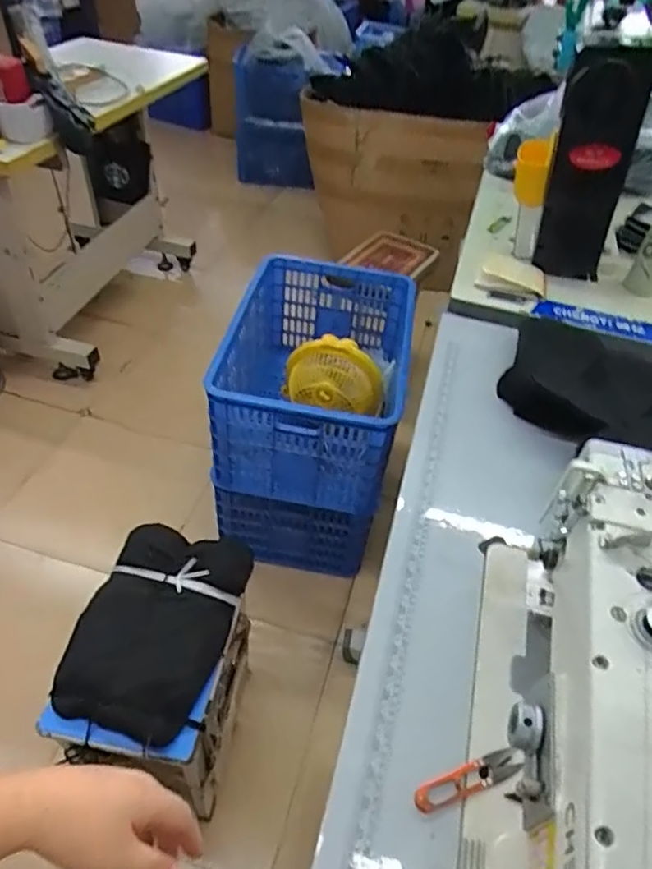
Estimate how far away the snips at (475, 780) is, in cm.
55.4
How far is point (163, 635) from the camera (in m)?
0.875
